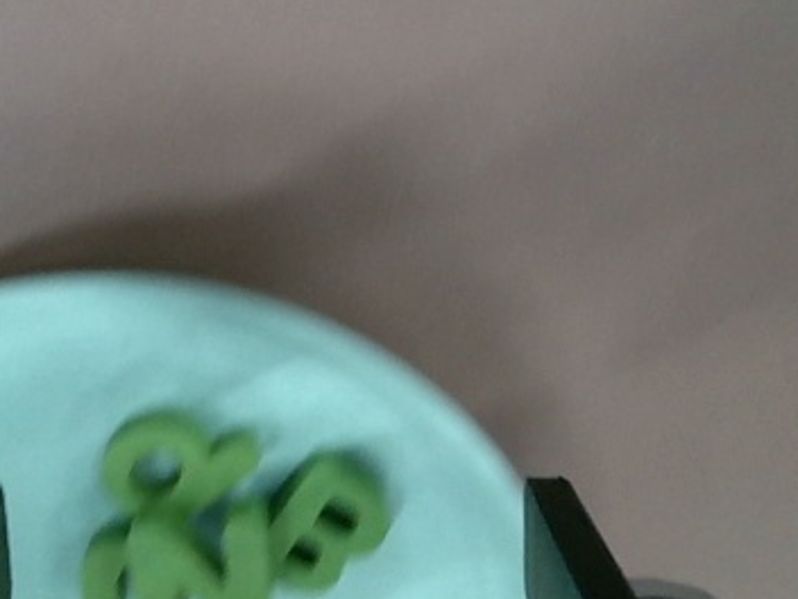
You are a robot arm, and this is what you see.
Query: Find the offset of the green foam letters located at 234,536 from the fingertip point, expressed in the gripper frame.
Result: 0.9 centimetres left, 2.2 centimetres down and 2.4 centimetres forward to reach the green foam letters located at 234,536.
